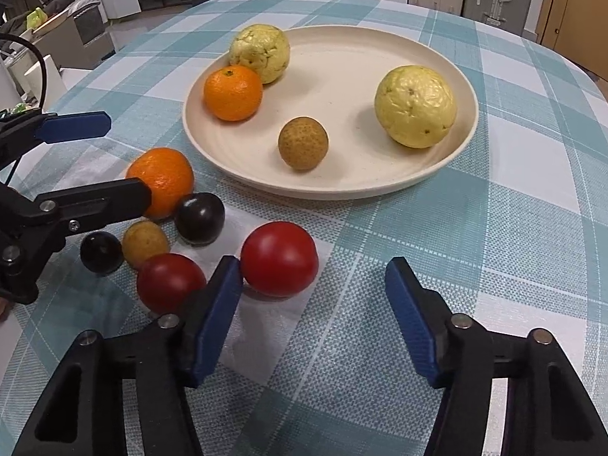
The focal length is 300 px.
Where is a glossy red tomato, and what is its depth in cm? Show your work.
Pixel: (278, 258)
Endpoints: (240, 268), (317, 252)
Size in the image = √((317 - 240)² + (268 - 252)²) = 79 px
Physical size ≈ 3.2 cm
Distance = focal length · physical size / size in the image = 300 · 3.2 / 79 = 12.2 cm
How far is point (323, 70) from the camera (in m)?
0.242
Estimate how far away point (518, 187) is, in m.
0.159
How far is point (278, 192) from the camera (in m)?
0.141
